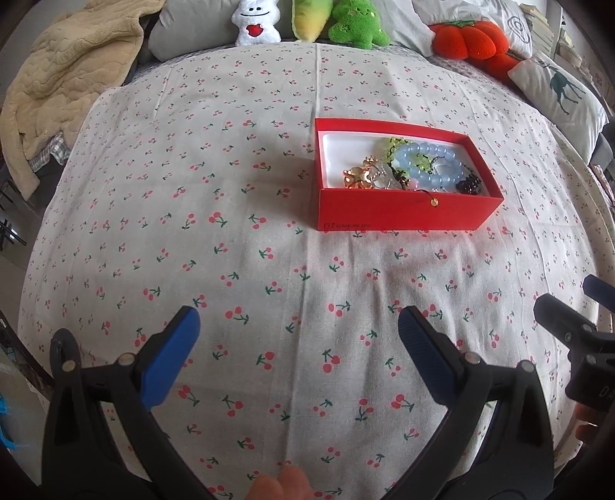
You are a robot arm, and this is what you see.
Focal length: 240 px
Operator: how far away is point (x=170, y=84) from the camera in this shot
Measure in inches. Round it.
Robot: around 13 in
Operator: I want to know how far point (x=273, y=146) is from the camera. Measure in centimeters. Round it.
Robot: around 25 cm
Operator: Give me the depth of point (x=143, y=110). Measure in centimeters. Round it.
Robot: around 34 cm
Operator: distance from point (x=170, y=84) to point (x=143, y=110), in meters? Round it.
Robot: around 0.07 m
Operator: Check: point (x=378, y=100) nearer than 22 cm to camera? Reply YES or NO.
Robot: NO
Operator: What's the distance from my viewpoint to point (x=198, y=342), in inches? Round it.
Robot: around 6 in
